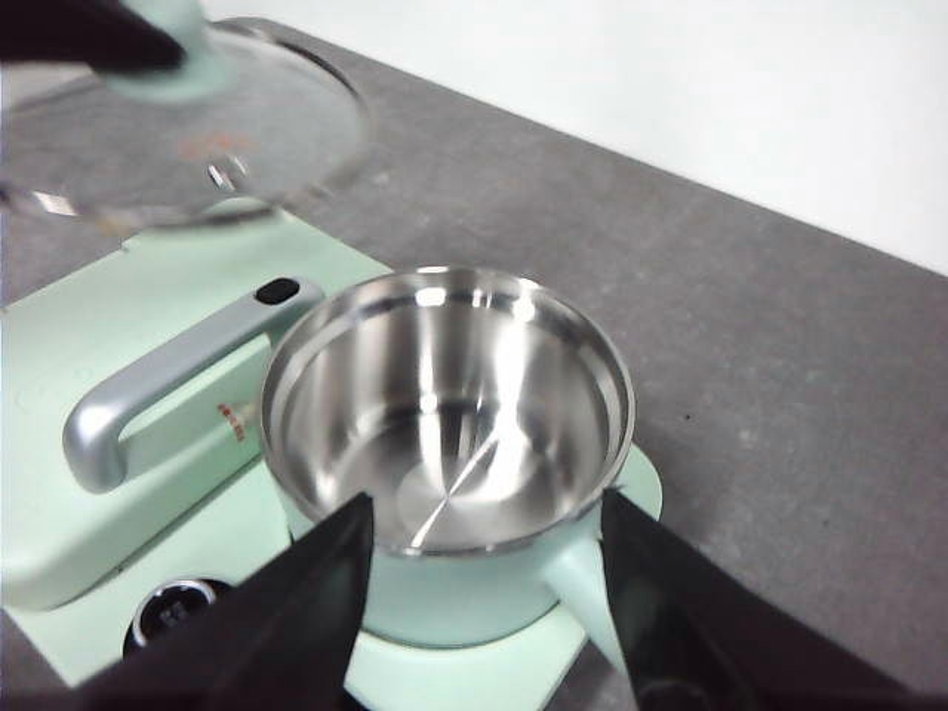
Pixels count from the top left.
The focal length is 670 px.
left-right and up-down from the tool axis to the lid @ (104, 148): left 15.9 cm, then up 5.0 cm
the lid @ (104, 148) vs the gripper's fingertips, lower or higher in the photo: higher
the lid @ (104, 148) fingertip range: 25.2 cm
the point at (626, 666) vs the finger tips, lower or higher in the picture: lower
